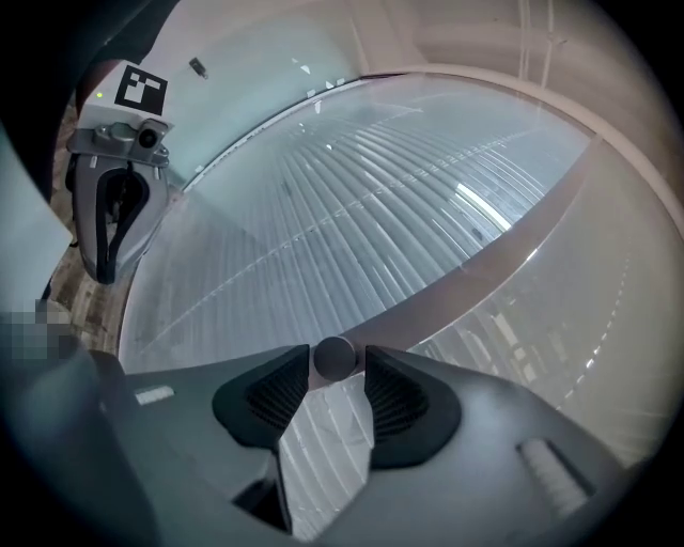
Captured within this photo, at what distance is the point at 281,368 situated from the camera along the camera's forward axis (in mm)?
66

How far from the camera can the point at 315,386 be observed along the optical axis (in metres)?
0.109

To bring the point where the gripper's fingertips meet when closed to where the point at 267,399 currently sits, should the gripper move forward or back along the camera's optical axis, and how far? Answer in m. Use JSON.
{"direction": "back", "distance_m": 0.052}

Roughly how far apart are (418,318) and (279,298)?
0.153 meters

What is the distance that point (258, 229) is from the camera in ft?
0.861

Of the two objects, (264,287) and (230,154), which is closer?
(264,287)

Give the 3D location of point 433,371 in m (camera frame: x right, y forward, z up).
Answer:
(0.039, 0.054, -0.043)

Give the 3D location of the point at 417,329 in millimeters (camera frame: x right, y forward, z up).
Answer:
(53, 98, -42)

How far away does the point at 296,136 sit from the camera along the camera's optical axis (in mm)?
401

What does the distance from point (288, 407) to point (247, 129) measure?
104.4 cm

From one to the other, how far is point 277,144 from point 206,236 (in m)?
0.347

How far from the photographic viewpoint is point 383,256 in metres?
0.171

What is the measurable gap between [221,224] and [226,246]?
85 mm

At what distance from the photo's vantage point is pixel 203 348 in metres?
0.195

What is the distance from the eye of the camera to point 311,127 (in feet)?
1.308

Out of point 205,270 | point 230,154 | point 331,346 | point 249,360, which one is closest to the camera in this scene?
point 249,360

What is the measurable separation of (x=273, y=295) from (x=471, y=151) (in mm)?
395

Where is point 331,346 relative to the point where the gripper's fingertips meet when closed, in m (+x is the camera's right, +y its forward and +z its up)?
(0.002, 0.004, -0.005)

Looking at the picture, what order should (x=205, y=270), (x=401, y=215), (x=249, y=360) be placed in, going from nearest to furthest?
(x=249, y=360) < (x=401, y=215) < (x=205, y=270)

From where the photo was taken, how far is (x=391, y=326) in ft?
0.344

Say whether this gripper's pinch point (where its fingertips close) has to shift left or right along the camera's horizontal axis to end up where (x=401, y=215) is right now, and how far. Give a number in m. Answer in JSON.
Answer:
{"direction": "right", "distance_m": 0.083}

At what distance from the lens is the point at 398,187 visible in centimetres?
20.2

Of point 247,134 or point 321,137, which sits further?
point 247,134

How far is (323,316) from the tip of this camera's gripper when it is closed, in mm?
59

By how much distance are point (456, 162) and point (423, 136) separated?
10.4cm

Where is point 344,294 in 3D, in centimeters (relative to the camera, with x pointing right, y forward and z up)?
(0.7, 16.8, -2.9)

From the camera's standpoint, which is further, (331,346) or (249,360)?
(331,346)
